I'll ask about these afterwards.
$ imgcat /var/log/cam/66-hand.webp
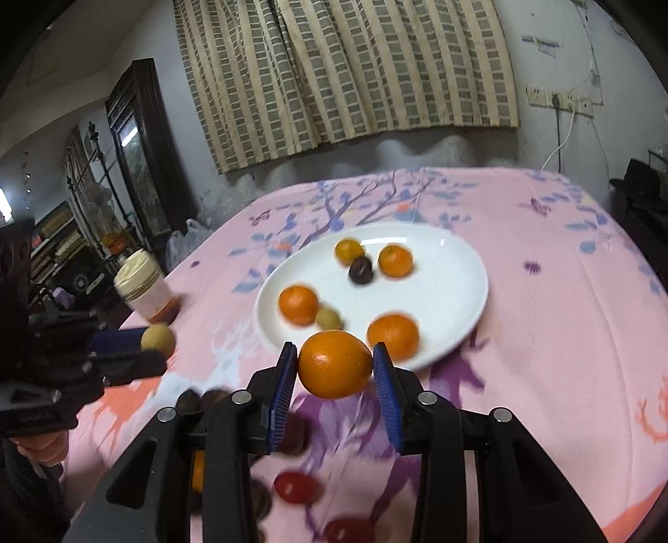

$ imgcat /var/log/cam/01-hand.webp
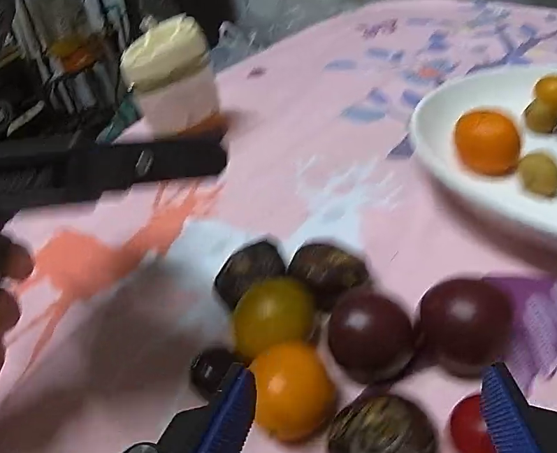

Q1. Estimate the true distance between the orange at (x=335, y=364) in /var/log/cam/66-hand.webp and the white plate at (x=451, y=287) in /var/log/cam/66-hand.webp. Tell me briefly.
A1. ~19.6 cm

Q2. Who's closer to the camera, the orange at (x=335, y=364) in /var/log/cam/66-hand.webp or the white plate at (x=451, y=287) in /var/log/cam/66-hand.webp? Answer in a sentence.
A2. It's the orange.

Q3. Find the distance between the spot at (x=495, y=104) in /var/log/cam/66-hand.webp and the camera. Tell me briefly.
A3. Close to 58.7 cm.

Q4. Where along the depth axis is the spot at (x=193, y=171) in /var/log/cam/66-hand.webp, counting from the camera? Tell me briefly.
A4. About 134.0 cm from the camera.

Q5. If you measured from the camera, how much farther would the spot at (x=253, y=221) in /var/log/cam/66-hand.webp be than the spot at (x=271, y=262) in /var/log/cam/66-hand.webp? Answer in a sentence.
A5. Depth difference is 17.4 cm.

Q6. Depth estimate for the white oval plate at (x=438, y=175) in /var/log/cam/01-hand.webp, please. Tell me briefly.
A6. 21.7 cm.

